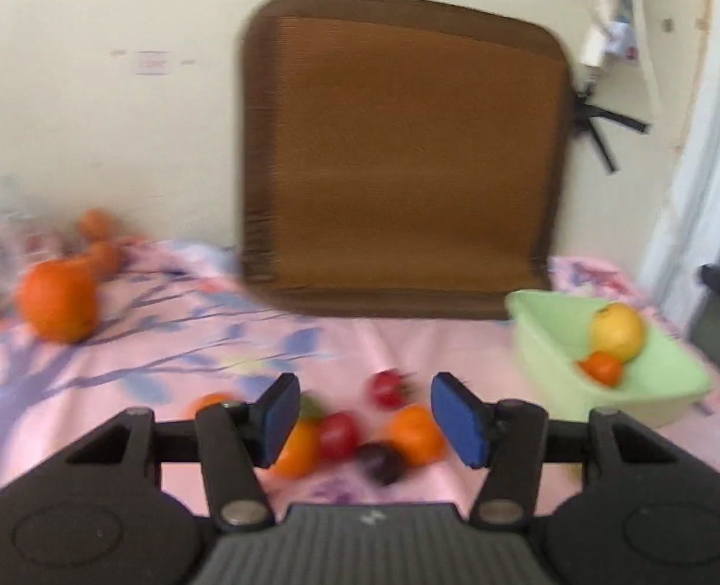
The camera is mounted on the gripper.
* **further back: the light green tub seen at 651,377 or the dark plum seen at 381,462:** the light green tub
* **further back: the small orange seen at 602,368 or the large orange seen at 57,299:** the small orange
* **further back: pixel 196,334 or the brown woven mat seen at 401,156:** the brown woven mat seen at 401,156
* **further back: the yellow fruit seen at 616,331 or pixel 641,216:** pixel 641,216
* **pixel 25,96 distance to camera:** 12.8 inches
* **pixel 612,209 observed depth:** 22.4 inches
